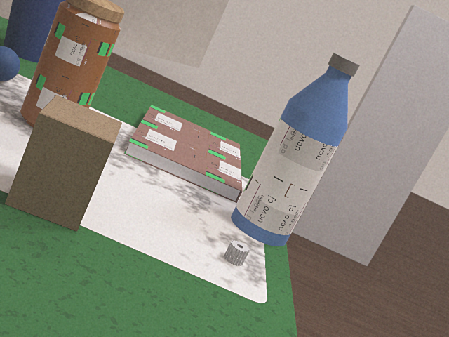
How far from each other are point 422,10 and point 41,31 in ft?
7.180

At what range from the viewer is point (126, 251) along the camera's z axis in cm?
50.6

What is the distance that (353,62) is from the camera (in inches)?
24.32

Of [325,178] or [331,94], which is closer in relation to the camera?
[331,94]

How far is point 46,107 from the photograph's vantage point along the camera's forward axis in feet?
1.577

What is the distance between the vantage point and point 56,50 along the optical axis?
638mm

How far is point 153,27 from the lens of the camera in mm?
5629

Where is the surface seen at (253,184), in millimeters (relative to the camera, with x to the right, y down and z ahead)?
(31, 17, 656)

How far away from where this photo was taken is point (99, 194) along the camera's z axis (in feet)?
1.915

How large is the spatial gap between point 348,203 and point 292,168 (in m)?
2.393

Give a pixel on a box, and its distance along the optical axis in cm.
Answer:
[63,162], 47.8 cm

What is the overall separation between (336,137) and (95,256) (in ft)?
0.926

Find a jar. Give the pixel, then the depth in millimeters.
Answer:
[74,55], 636 millimeters

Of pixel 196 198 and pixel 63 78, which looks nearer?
pixel 63 78

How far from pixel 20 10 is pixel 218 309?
0.589 metres

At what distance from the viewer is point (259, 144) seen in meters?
1.074

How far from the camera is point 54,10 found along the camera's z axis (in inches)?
34.58

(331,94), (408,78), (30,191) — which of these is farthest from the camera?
(408,78)

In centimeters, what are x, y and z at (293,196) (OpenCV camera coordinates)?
(7.2, 2.9, 64.1)
